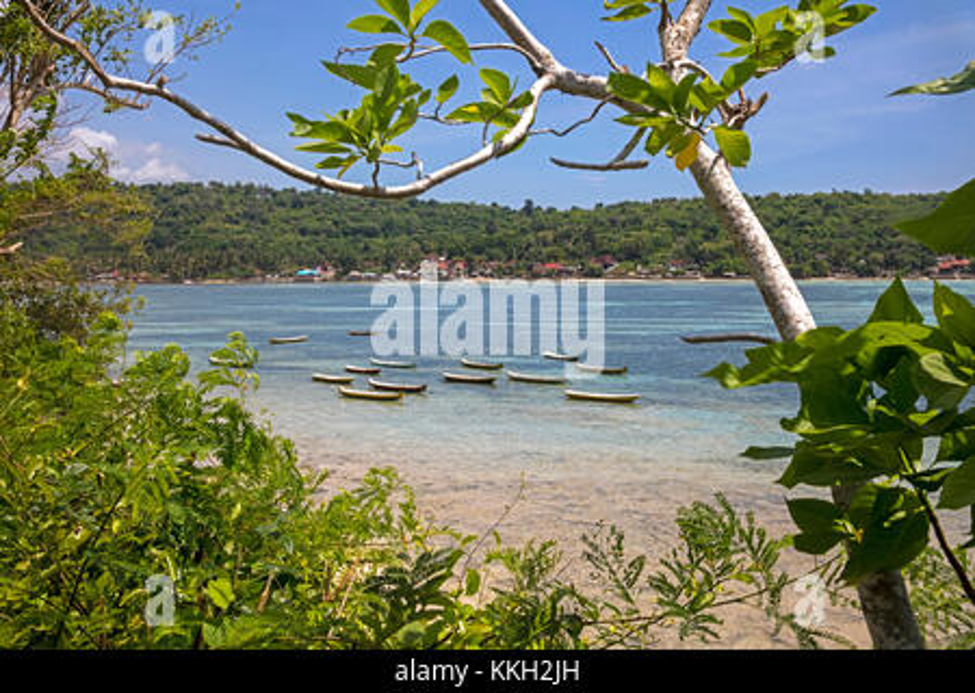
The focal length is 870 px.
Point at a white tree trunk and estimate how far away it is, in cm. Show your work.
Location: (791, 323)
Endpoints: (705, 146), (904, 648)
Apparent size = sqrt((904 - 705)^2 + (648 - 146)^2) = 540 px
Physical size ≈ 210.0 cm
Distance = focal length * physical size / apparent size = 870 * 210.0 / 540 = 338.3 cm
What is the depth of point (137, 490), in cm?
332.1
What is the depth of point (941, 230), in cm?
320.9
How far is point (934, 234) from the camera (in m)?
3.21
